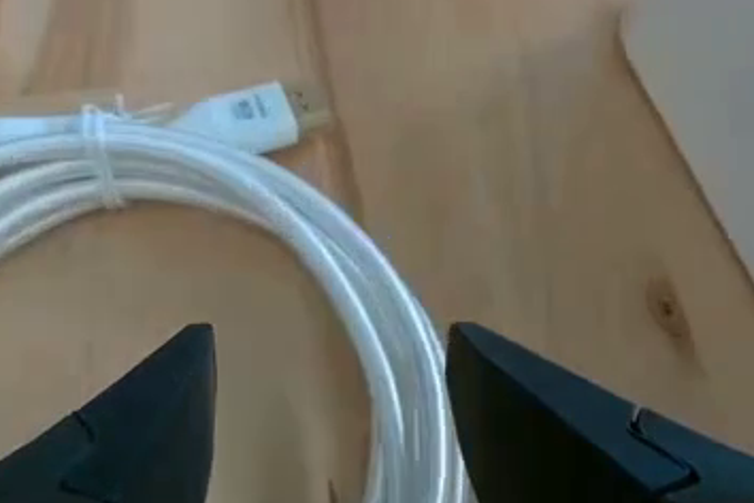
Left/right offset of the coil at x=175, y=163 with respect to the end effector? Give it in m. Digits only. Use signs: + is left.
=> +0.037
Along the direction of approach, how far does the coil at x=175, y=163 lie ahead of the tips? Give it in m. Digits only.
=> 0.072
